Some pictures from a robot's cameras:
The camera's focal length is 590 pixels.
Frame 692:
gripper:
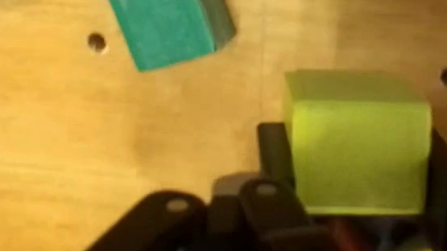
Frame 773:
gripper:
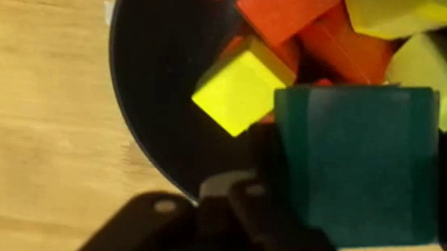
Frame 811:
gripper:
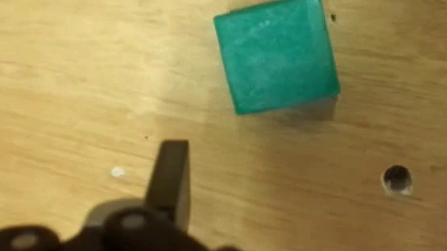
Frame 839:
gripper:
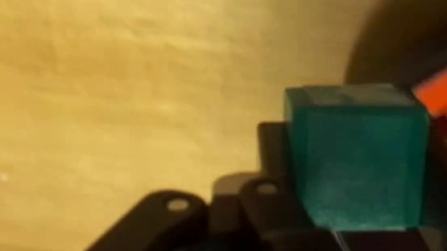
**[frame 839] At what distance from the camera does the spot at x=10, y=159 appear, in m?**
~0.364 metres

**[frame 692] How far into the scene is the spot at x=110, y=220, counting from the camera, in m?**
~0.320 metres

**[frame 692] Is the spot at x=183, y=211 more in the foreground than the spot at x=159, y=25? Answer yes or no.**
yes

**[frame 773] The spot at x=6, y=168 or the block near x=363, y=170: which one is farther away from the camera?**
the spot at x=6, y=168

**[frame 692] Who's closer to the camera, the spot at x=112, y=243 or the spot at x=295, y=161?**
the spot at x=112, y=243

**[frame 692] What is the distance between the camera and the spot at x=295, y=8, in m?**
~0.247 metres

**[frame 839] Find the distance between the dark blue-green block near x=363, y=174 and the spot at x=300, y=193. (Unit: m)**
~0.016 metres

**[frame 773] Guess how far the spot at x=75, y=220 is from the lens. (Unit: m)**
~0.393 metres

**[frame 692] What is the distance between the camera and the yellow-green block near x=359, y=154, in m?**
~0.148 metres

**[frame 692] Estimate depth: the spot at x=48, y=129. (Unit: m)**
~0.307 metres

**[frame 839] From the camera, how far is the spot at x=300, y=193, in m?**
~0.148 metres

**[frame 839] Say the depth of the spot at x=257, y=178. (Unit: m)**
~0.128 metres

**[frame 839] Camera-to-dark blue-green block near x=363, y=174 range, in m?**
~0.145 metres

